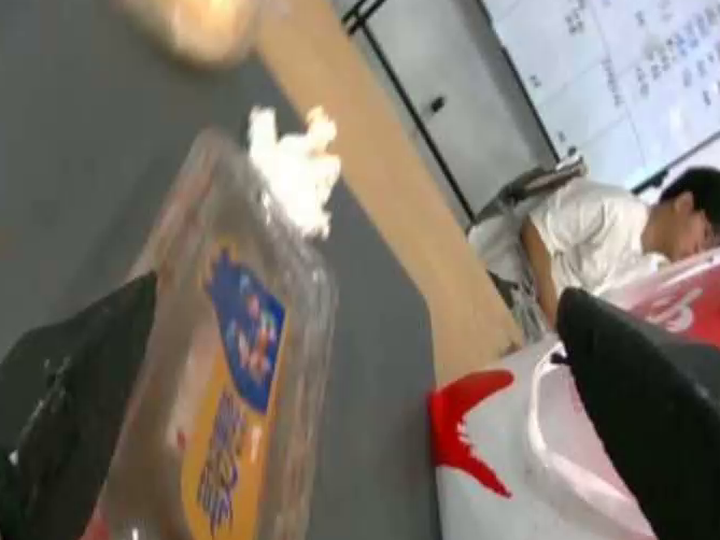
* **camera depth of the spot at pixel [624, 159]:** 350 centimetres
* **camera depth of the spot at pixel [623, 456]:** 11 centimetres
* **camera depth of the spot at pixel [603, 47]:** 312 centimetres
* **camera depth of the spot at pixel [688, 28]:** 302 centimetres
* **camera depth of the spot at pixel [405, 72]:** 339 centimetres
* **camera depth of the spot at pixel [480, 137]:** 360 centimetres
* **the spot at pixel [378, 210] camera depth:** 54 centimetres
* **direct distance the spot at pixel [624, 159]–the spot at pixel [480, 137]:** 89 centimetres
